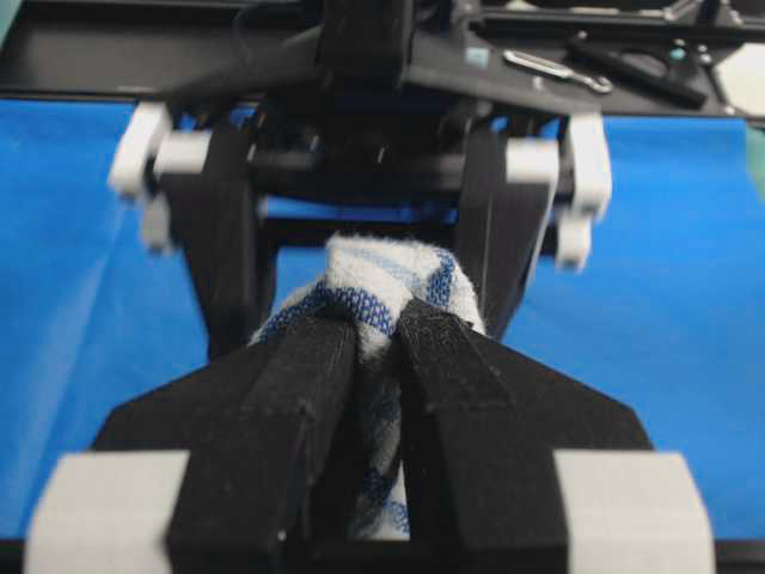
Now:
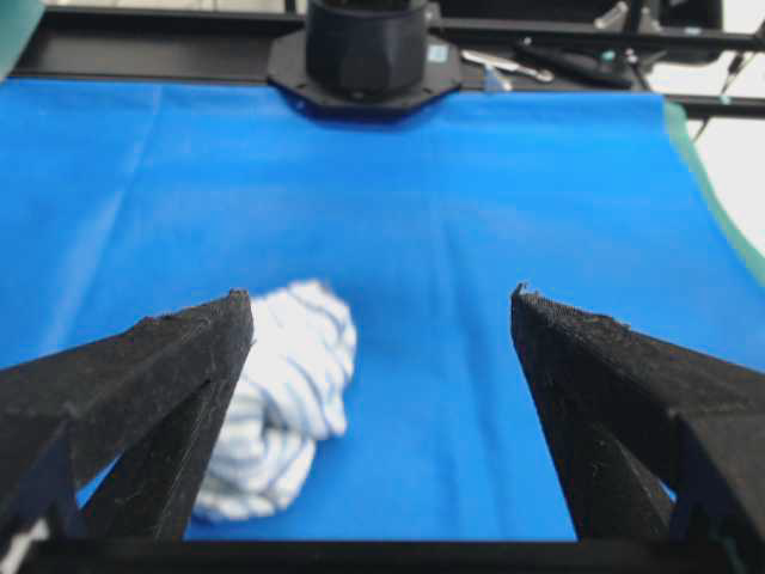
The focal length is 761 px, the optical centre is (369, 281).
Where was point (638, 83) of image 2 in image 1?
[713, 94]
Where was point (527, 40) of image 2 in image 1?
[582, 34]
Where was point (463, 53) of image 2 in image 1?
[506, 53]
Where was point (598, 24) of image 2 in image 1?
[667, 15]
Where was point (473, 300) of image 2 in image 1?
hidden
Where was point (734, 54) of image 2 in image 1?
out of view
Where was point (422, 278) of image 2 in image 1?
hidden
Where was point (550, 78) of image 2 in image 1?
[609, 88]
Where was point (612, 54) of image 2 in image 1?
[682, 52]
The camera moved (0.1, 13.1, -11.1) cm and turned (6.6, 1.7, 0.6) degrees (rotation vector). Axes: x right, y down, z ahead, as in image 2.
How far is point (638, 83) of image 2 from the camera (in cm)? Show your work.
Same point in image 1: (713, 94)
Lens distortion: small
Without the rotation = (713, 94) rotated by (-6.6, -1.7, -0.6) degrees = (678, 183)
Disparity in y = 183 - 83 = 100 px
Pixels from centre = 183 - 281 = -98 px
Depth = (focal length × move down - pixels from centre × move ahead) / disparity = (761 × 13.1 - (-98) × (-11.1)) / 100 = (9969.1 - 1087.8) / 100 = 8881.3 / 100 = 88.8 cm
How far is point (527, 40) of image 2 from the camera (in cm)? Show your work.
Same point in image 1: (582, 34)
Lens distortion: small
Without the rotation = (582, 34) rotated by (-6.6, -1.7, -0.6) degrees = (550, 127)
Disparity in y = 127 - 40 = 87 px
Pixels from centre = 127 - 281 = -154 px
Depth = (focal length × move down - pixels from centre × move ahead) / disparity = (761 × 13.1 - (-154) × (-11.1)) / 87 = (9969.1 - 1709.4) / 87 = 8259.7 / 87 = 94.9 cm
